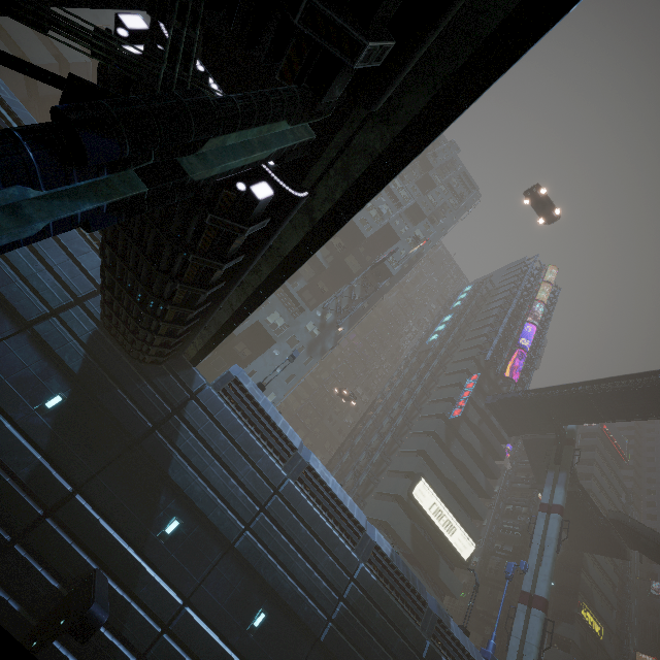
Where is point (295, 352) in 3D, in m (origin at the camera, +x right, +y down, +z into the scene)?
(-2.34, 1.50, 22.36)

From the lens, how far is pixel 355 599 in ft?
53.2

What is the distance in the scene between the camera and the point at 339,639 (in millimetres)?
15250

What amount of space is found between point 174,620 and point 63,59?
45.7 metres

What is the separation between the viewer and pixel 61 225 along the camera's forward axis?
3123mm

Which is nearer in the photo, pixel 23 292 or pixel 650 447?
pixel 23 292

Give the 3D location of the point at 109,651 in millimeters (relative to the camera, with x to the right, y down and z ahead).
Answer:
(-7433, 10845, 11141)

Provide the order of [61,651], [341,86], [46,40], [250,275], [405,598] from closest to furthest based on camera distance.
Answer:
[341,86], [250,275], [61,651], [405,598], [46,40]

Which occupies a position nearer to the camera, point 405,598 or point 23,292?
point 23,292

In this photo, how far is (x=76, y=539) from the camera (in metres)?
11.7

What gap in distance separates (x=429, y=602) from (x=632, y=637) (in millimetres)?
59397

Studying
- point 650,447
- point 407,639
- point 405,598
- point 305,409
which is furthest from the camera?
point 650,447

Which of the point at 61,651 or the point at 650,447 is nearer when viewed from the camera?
the point at 61,651

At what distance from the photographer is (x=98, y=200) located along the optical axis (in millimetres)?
3219

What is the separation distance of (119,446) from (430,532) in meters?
34.3

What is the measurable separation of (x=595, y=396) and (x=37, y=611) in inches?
1781

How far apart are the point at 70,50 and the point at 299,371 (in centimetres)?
3802

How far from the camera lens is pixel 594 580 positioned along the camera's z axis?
44.3m

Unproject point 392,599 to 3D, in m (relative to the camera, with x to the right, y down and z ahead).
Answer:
(3.27, 14.12, 17.28)

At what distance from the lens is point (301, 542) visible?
15625mm

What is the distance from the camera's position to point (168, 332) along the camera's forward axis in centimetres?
1062

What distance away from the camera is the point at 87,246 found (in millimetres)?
14445

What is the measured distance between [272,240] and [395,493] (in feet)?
113
